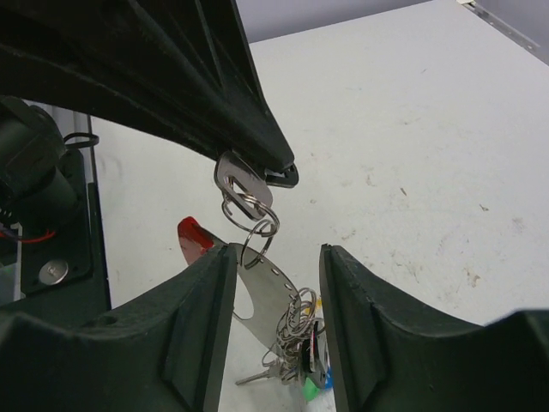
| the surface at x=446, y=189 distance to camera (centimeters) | 44.4 |
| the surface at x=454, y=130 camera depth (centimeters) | 50.5 |
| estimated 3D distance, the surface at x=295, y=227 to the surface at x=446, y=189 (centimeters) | 19.1 |
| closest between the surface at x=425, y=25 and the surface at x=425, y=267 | surface at x=425, y=267 |
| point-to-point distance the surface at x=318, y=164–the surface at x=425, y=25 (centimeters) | 40.8 |
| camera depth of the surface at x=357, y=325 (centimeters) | 7.9 |
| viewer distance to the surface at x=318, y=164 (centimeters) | 47.6 |
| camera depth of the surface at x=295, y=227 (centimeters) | 42.0 |
